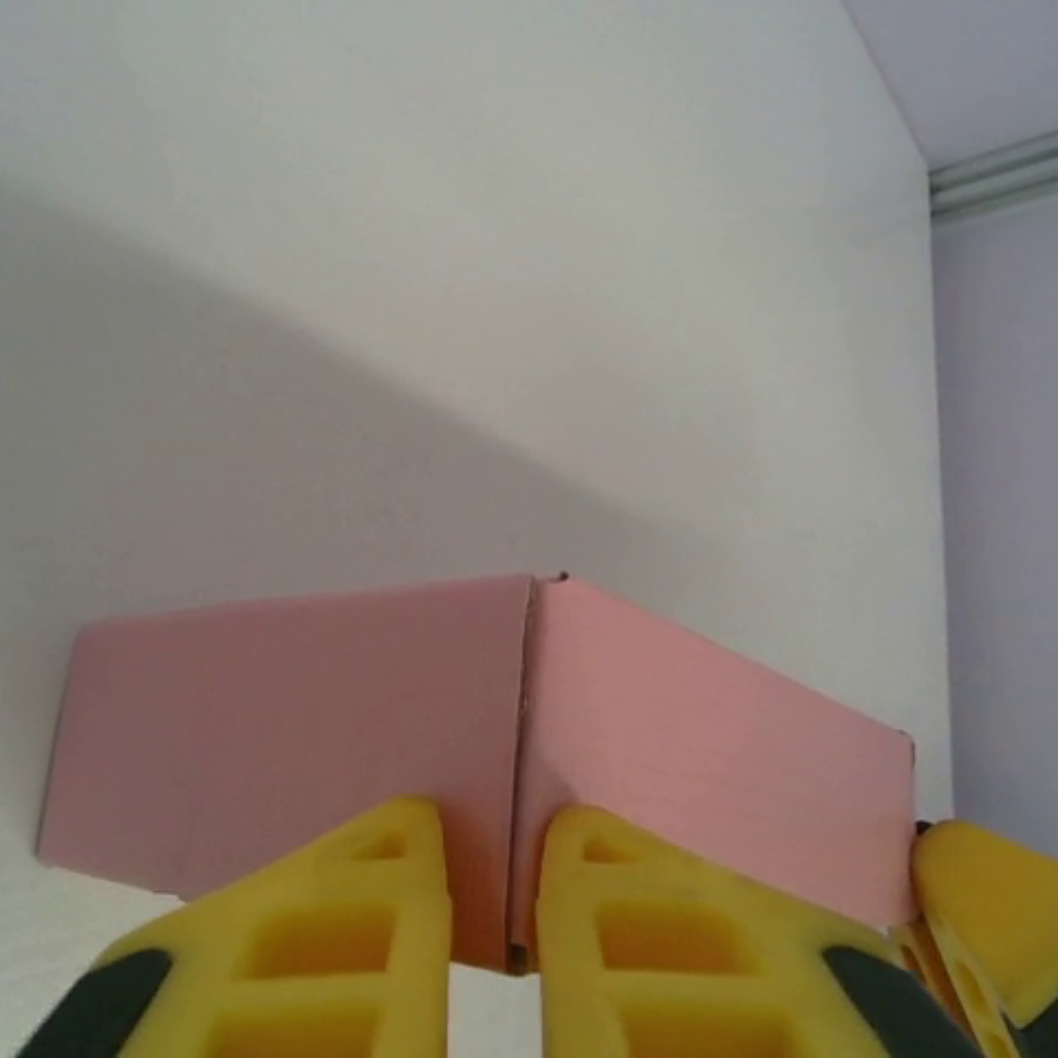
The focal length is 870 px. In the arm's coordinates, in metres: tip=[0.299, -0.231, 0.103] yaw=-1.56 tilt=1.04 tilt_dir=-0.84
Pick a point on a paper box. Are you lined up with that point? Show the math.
Paper box: at (300, 706)
Spot straight below the gripper: (95, 776)
Gap right in the image ≈ -0.007 m (measured in the arm's xy plane; from this camera angle, the point appears right of the landing spot)
Gap up in the image ≈ 0.015 m
Image right, in the arm's axes = (cos(yaw), sin(yaw)) = (cos(-1.56), sin(-1.56)) = (0.011, -1.000)
Image up, in the arm's axes = (-sin(yaw), cos(yaw)) = (1.000, 0.011)
Move = gap right × image right + gap up × image up = -0.007 × (0.011, -1.000) + 0.015 × (1.000, 0.011) = (0.015, 0.007) m
New position = tip + move = (0.299, -0.231) + (0.015, 0.007) = (0.314, -0.224) m
Length of the move = √(0.015² + 0.007²) = 0.017 m
Lined up (within 0.02 m)? 0.017 < 0.02, so yes
